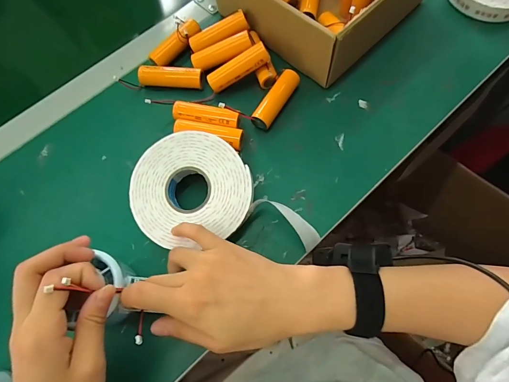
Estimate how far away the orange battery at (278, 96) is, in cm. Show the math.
Edges: (294, 71), (256, 127)
True span ~ 7.4 cm
Span in the image = sqrt((294 - 256)**2 + (127 - 71)**2) = 68 px
Focal length ~ 330 px
Distance = focal length * true span / span in the image = 330 * 7.4 / 68 = 35.9 cm
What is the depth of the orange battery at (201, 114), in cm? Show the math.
Edges: (172, 109), (238, 119)
True span ~ 7.2 cm
Span in the image = sqrt((238 - 172)**2 + (119 - 109)**2) = 67 px
Distance = focal length * true span / span in the image = 330 * 7.2 / 67 = 35.5 cm
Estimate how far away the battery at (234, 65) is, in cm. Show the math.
Edges: (209, 85), (267, 50)
True span ~ 7.3 cm
Span in the image = sqrt((267 - 209)**2 + (85 - 50)**2) = 68 px
Distance = focal length * true span / span in the image = 330 * 7.3 / 68 = 35.4 cm
